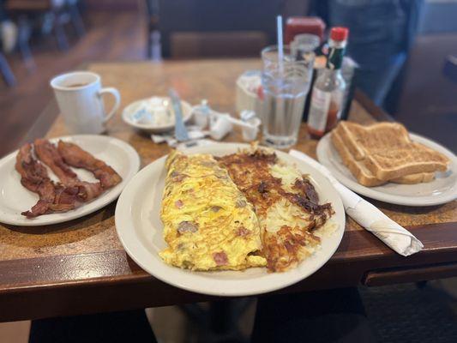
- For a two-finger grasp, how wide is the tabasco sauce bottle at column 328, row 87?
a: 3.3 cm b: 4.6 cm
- b
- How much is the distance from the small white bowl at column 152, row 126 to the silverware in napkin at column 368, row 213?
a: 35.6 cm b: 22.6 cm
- a
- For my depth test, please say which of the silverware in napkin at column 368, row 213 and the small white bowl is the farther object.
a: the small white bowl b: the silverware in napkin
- a
